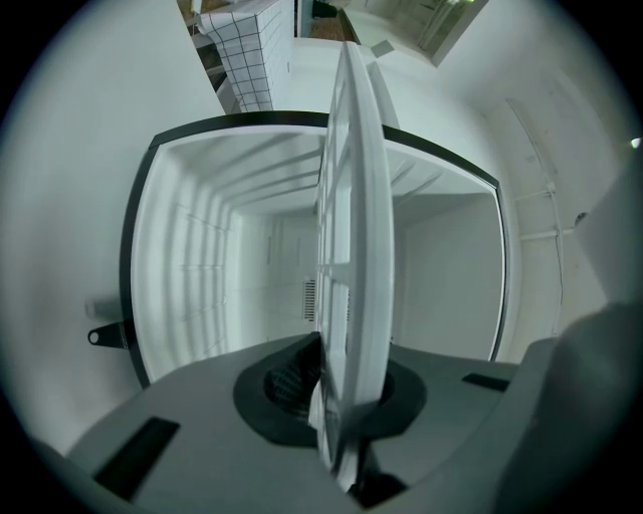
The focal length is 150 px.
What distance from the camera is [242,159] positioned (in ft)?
0.44

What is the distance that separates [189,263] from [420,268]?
1.332 feet

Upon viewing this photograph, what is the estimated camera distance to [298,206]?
9.26 inches

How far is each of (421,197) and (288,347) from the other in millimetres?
237

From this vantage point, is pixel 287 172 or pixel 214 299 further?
pixel 214 299

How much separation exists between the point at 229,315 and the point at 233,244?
0.457 feet

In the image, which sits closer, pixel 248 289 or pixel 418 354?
pixel 418 354

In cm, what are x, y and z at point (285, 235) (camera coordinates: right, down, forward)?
(-6.9, -4.0, 27.9)

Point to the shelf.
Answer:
(356, 250)

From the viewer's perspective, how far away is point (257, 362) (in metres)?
0.06

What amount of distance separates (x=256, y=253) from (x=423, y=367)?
287 millimetres

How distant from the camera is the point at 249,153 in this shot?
12.9cm

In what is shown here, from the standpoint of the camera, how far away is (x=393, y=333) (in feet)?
1.04

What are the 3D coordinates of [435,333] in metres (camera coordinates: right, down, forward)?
(0.216, 0.148, 0.232)

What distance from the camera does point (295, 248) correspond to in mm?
280

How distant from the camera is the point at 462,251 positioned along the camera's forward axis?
0.643 ft

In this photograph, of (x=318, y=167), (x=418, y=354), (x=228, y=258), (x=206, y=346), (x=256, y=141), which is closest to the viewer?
(x=418, y=354)

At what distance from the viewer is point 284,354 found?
74mm
